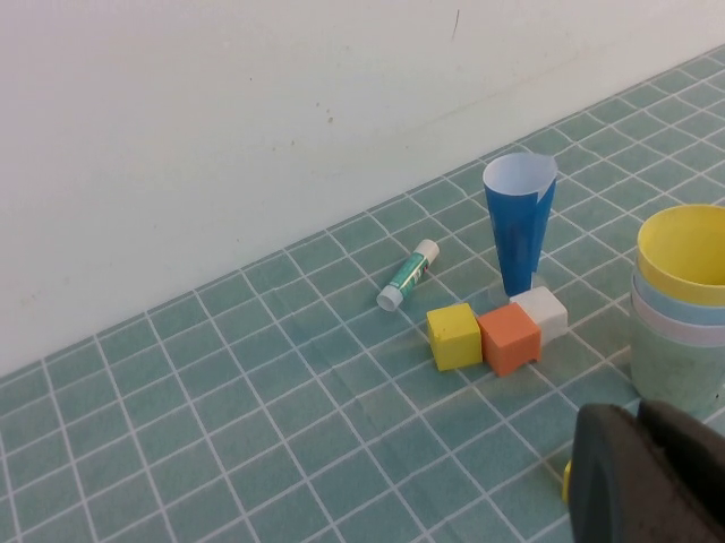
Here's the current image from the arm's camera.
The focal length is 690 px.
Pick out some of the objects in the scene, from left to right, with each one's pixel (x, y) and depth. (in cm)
1. green and white tube: [390, 298], 59.1 cm
2. orange block: [510, 339], 50.8 cm
3. blue cup: [519, 187], 51.0 cm
4. white block: [543, 308], 53.6 cm
5. stacked plastic cups: [677, 301], 40.5 cm
6. blue cup: [677, 310], 40.9 cm

